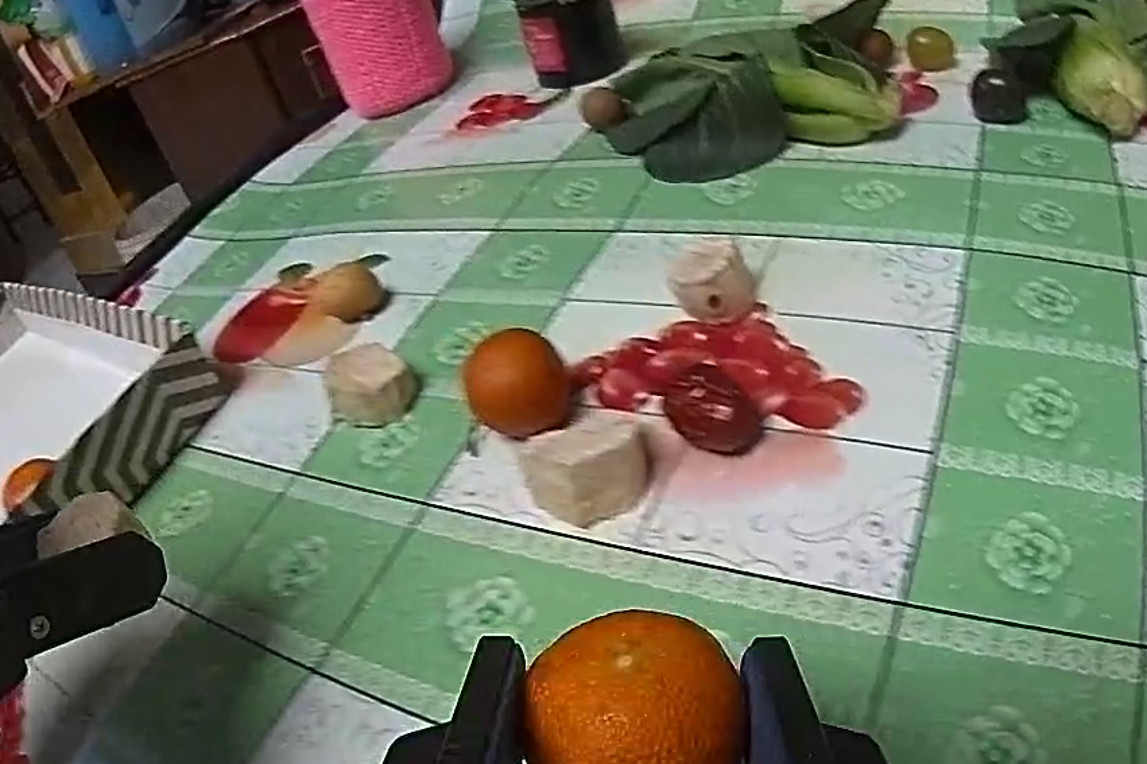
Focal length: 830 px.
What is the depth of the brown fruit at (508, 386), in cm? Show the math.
Actual span: about 2.9 cm
Edges: (467, 401), (563, 366)
Span in pixels = sqrt((563 - 467)^2 + (401 - 366)^2) = 102 px
Distance = focal length * actual span / span in pixels = 830 * 2.9 / 102 = 23.6 cm
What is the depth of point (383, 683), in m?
0.196
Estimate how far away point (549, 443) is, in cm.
21.6
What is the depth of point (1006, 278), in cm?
24.5
